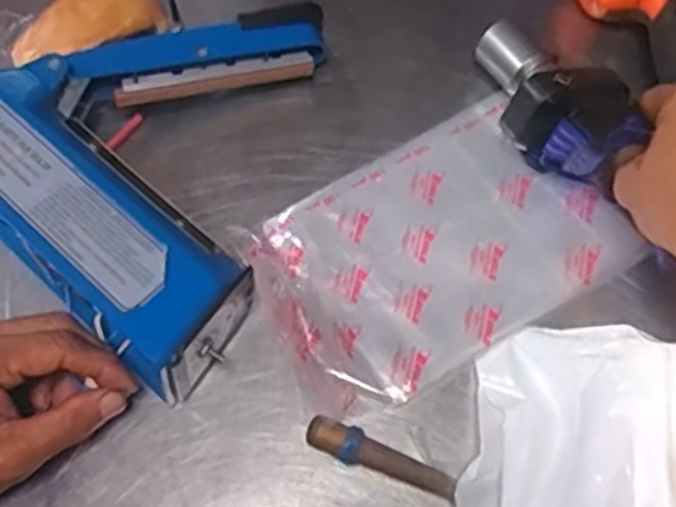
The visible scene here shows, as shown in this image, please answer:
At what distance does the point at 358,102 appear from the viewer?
508 mm

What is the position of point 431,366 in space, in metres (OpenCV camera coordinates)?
(0.050, 0.061, 0.424)

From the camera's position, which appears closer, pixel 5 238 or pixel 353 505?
pixel 353 505

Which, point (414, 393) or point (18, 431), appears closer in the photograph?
point (18, 431)

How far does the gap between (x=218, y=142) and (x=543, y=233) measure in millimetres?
210

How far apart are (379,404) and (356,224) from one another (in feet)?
0.35

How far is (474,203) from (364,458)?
16.7 centimetres

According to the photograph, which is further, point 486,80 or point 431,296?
point 486,80

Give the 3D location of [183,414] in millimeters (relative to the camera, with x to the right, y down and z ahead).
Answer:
(-87, 89, 421)

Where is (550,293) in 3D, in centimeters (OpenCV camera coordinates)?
(11.9, 2.2, 44.4)

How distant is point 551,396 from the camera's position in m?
0.40

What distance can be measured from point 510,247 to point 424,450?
5.01 inches

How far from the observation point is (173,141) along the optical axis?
496 mm

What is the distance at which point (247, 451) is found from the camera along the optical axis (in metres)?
0.41

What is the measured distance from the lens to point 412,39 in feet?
1.76

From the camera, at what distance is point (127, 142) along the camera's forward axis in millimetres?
494

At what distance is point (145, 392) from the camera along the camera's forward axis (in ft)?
1.38

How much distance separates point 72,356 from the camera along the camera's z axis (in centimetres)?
37.4

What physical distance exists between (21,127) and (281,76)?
165 millimetres

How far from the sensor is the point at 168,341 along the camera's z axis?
36.5cm

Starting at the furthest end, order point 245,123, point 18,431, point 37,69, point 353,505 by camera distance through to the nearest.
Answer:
point 245,123, point 37,69, point 353,505, point 18,431

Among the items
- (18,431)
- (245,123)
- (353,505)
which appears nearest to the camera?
(18,431)

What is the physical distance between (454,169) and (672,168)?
0.421 feet
